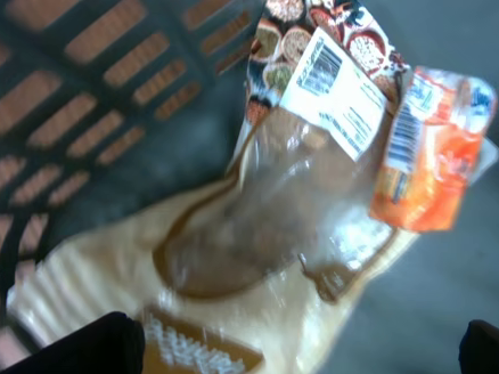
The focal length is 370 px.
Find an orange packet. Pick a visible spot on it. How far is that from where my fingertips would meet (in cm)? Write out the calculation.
Where the fingertips would meet: pixel (295, 335), depth ≈ 9.5 cm
Orange packet: pixel (446, 115), depth ≈ 15.9 cm
Ahead = object depth - fingertip depth = 15.9 - 9.5 = 6.4 cm
Right of the fingertips ≈ 6.5 cm
Down from the fingertips ≈ -7.2 cm
Total distance = √(ahead² + right² + down²) = √(6.4² + 6.5² + (-7.2)²) = 11.6 cm
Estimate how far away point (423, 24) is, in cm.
21.5
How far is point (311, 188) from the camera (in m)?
0.17
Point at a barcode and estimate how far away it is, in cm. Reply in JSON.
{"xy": [316, 83], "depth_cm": 15.4}
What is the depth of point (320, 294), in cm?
20.4
